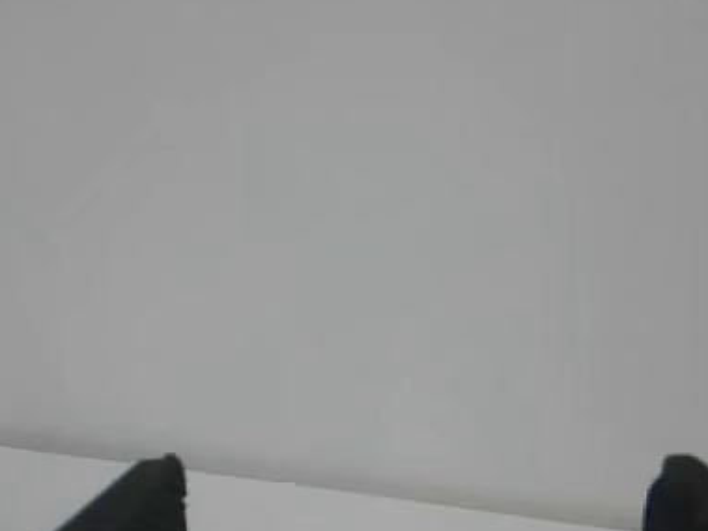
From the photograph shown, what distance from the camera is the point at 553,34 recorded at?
0.467m

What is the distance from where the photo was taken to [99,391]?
0.663 meters

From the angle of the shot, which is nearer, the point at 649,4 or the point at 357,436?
the point at 649,4

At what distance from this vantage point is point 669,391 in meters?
0.566

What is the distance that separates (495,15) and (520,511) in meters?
0.349

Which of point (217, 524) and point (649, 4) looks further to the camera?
point (217, 524)

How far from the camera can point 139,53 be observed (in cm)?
52.3

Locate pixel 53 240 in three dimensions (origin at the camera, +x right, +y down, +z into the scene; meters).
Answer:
(-0.191, -0.016, 0.604)

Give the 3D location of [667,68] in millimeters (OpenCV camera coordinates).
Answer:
(159, -100, 461)

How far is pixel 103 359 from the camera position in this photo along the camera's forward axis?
2.125 ft

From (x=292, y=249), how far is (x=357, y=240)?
0.042 m

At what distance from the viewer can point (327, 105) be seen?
0.516m

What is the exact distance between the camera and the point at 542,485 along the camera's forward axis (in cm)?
62.5

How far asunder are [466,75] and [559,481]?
0.294 metres

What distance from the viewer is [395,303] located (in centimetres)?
57.4

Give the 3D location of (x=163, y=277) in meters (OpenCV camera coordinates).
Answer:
(-0.122, 0.008, 0.601)

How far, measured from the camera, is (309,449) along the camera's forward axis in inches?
25.57

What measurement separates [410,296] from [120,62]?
0.215 m

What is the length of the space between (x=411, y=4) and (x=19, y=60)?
22.8cm

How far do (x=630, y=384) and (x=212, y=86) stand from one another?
0.312 meters
